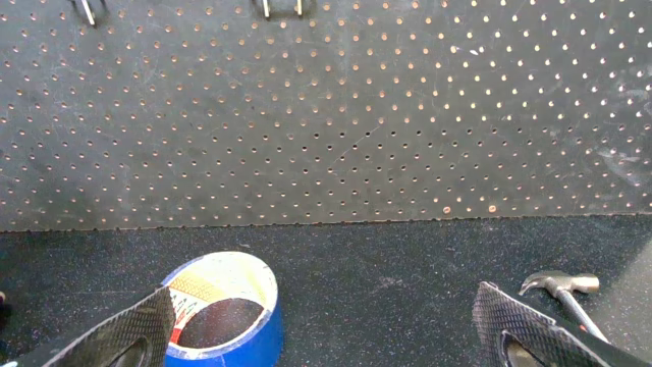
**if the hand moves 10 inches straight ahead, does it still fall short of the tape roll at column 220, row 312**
No.

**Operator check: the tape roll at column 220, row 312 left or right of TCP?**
left

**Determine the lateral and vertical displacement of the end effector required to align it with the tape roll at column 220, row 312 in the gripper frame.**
3.6 inches to the left, 6.0 inches down.

